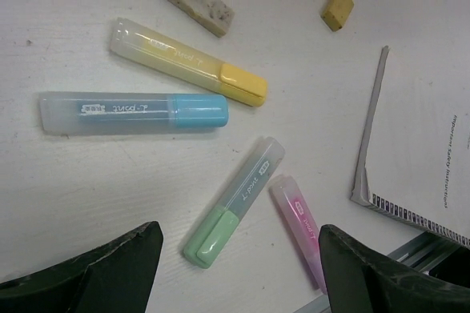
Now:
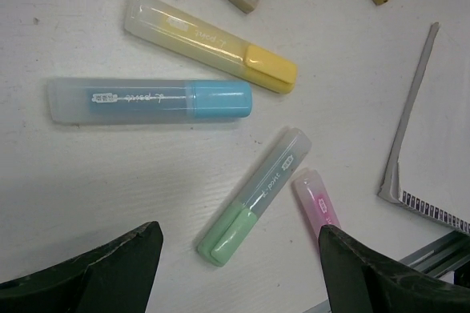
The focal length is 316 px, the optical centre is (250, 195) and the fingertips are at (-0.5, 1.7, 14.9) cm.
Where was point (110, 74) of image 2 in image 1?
[98, 89]
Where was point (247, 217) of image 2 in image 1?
[229, 219]
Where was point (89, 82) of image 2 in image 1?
[78, 95]
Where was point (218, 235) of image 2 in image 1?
[202, 238]
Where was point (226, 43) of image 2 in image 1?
[202, 62]
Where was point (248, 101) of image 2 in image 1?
[225, 112]
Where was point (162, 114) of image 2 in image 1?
[147, 123]
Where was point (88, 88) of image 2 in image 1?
[78, 100]
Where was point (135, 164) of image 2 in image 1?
[122, 171]
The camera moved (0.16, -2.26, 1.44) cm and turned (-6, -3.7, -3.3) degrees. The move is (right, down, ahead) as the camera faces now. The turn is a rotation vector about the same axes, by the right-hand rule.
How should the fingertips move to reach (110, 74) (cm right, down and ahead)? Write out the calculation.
In image 1: (98, 89)
Lens distortion: small
With the camera's turn undone = (98, 89) rotated by (6, 3.7, 3.3) degrees = (124, 46)
Parallax in y = 46 − 74 = -28 px
Pixels from centre = 46 − 195 = -149 px
Depth = (focal length × move down − pixels from centre × move ahead) / parallax = (316 × (-2.26) − (-149) × 1.44) / (-28) = (-714.16 − (-214.56)) / (-28) = -499.6 / (-28) = 17.8 cm
Right of the camera = (x − centre x) × depth / focal length = (110 − 250) × 17.8 / 316 = -7.9 cm
Down from the camera = (y − centre y) × depth / focal length = (74 − 195) × 17.8 / 316 = -6.8 cm
From the fingertips = (right, down, depth) − fingertips = (-7.9, -6.8, 17.8) − (-0.5, 1.7, 14.9) = (-7.4, -8.5, 2.9) cm
Between the fingers? no
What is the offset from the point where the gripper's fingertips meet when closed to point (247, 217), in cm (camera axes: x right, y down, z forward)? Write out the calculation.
In image 1: (229, 219)
Lens distortion: small
With the camera's turn undone = (229, 219) rotated by (6, 3.7, 3.3) degrees = (249, 185)
Parallax in y = 185 − 217 = -32 px
Pixels from centre = 185 − 195 = -10 px
Depth = (focal length × move down − pixels from centre × move ahead) / parallax = (316 × (-2.26) − (-10) × 1.44) / (-32) = (-714.16 − (-14.4)) / (-32) = -699.76 / (-32) = 21.9 cm
Right of the camera = (x − centre x) × depth / focal length = (247 − 250) × 21.9 / 316 = -0.2 cm
Down from the camera = (y − centre y) × depth / focal length = (217 − 195) × 21.9 / 316 = 1.5 cm
From the fingertips = (right, down, depth) − fingertips = (-0.2, 1.5, 21.9) − (-0.5, 1.7, 14.9) = (0.3, -0.2, 7.0) cm
Between the fingers? no
